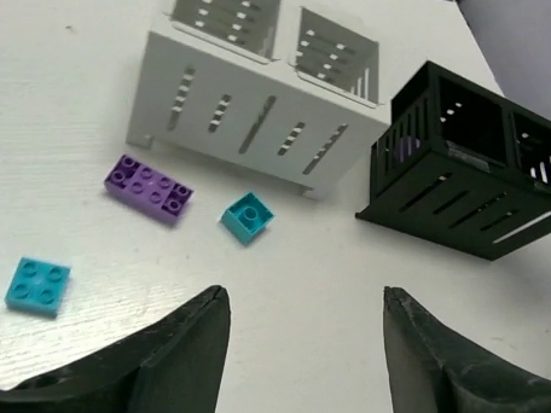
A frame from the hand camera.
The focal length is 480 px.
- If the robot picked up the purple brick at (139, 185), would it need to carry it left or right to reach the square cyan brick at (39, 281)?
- left
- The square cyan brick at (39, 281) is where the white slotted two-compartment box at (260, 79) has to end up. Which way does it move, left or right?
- left
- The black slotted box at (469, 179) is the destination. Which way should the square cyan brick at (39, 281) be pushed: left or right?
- right
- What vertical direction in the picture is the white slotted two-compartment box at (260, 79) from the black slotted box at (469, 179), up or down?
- up
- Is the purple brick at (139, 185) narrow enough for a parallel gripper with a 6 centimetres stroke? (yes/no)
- yes
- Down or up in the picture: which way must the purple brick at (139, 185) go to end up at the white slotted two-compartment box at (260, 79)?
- up
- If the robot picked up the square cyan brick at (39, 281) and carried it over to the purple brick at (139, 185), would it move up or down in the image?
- up
